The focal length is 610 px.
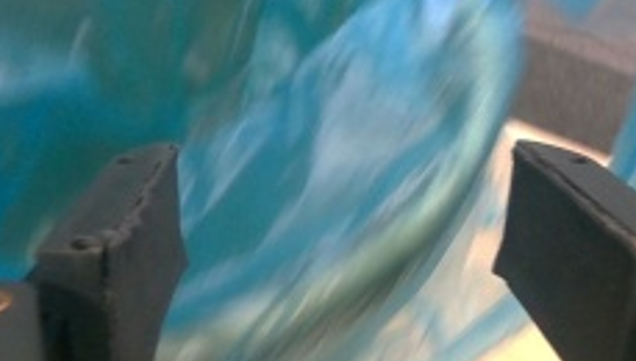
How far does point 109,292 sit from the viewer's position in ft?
0.212

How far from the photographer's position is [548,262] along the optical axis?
88 millimetres

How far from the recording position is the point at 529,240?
0.093 metres

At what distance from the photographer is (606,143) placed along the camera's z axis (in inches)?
53.85

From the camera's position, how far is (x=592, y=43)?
157.6 cm

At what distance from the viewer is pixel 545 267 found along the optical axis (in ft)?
0.292

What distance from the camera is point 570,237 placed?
82 millimetres

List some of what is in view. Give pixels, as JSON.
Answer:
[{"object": "blurred bag", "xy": [118, 15]}]
